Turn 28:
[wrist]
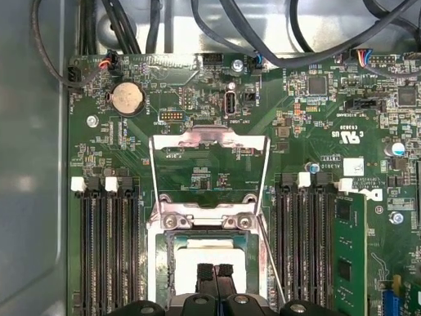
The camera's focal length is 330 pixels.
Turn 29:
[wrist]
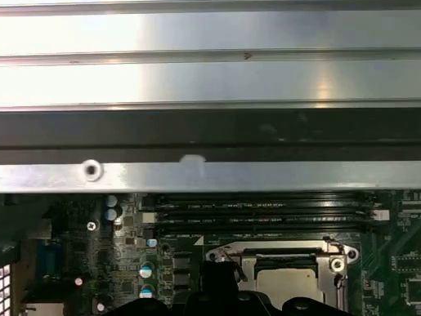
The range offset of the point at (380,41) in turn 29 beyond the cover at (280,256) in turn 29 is 3.8 cm.
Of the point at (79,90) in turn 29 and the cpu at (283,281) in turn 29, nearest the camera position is the cpu at (283,281) in turn 29.
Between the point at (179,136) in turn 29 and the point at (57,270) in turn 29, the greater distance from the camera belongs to the point at (57,270) in turn 29.
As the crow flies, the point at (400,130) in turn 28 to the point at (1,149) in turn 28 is 22.8 cm.
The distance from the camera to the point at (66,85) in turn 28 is 20.3 cm.
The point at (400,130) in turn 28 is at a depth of 21.2 cm.
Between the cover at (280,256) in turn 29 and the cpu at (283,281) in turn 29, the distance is 1.6 cm.
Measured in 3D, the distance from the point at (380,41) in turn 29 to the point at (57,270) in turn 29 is 29.2 cm.
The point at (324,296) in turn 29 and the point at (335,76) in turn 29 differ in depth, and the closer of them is the point at (324,296) in turn 29.
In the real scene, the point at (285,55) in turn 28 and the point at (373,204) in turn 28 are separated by 11.3 cm, point to point.
